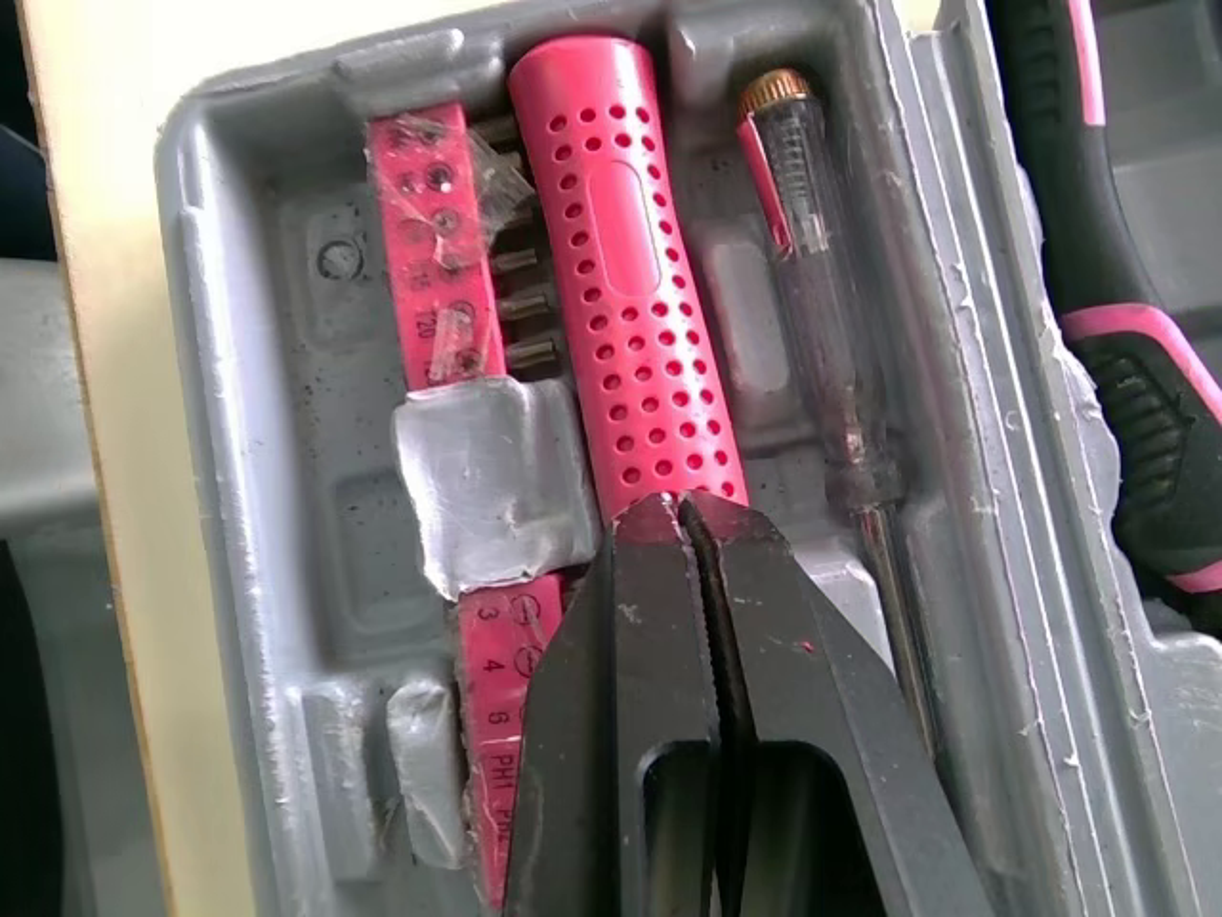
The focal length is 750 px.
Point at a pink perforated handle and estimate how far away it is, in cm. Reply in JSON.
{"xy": [621, 287], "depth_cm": 11.3}
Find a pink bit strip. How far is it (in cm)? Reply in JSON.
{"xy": [449, 287], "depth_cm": 11.8}
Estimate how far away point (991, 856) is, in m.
0.107
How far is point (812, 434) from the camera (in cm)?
11.9
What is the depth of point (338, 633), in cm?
12.3
